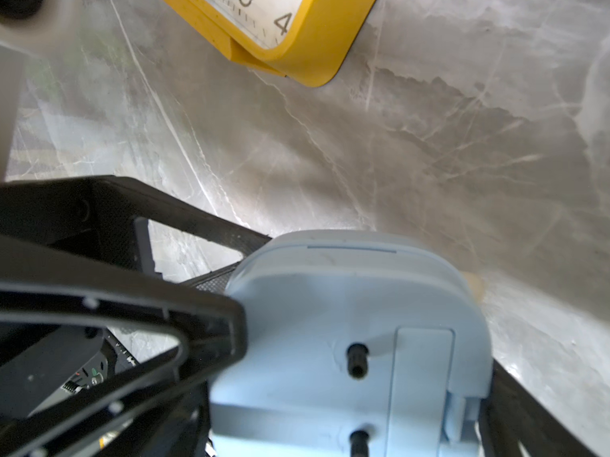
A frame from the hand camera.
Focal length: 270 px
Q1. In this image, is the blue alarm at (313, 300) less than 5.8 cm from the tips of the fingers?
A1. Yes.

